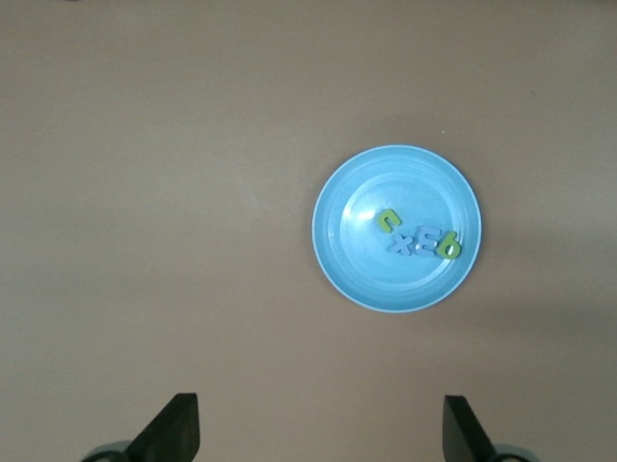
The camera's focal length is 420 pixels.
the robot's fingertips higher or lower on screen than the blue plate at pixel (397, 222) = Lower.
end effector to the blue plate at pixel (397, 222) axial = 35.0cm.
